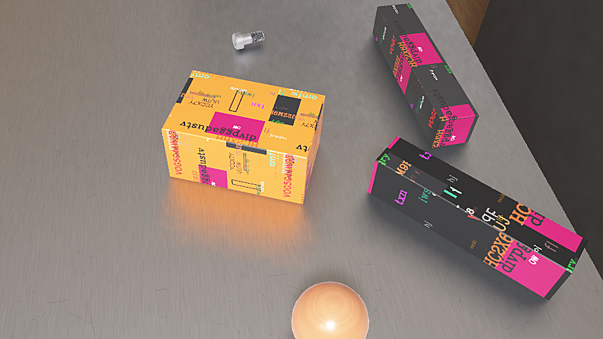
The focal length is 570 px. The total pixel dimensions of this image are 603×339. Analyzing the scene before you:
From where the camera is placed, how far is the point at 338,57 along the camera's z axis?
0.661 metres

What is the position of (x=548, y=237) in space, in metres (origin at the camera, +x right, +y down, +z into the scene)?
(0.197, 0.055, 0.458)

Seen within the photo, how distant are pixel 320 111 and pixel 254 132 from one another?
6.4 cm

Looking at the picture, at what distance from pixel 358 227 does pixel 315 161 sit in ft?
0.279

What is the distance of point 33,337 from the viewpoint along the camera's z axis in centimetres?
42.9

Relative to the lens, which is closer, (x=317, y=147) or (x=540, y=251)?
(x=540, y=251)

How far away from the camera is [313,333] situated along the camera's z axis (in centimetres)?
39.6

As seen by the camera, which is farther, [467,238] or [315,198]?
[315,198]

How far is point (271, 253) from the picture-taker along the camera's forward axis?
488mm

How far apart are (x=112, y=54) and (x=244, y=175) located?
0.247 metres

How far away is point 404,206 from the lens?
516 millimetres

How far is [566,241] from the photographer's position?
0.457 metres

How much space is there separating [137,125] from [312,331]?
29.3cm

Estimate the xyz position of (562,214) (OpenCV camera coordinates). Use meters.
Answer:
(0.242, 0.042, 0.533)

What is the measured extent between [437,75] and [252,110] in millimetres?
206

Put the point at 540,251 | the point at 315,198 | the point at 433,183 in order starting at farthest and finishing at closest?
the point at 315,198, the point at 433,183, the point at 540,251

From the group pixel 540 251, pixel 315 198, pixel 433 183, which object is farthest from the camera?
pixel 315 198

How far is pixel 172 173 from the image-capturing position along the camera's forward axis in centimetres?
53.1

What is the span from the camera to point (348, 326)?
396mm

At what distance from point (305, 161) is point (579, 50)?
2.603ft

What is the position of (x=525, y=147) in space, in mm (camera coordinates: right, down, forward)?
(228, -22, 586)

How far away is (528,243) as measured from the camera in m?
0.454
